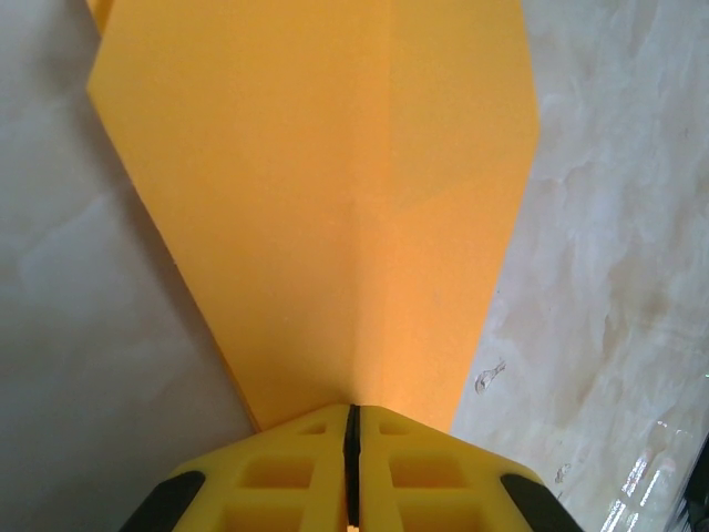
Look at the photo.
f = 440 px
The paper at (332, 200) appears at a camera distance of 3.0in.
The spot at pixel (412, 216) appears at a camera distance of 3.6in.
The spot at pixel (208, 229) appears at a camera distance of 2.6in.
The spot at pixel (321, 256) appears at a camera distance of 3.1in.
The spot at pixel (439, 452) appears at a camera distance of 2.8in.
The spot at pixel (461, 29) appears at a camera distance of 3.8in.
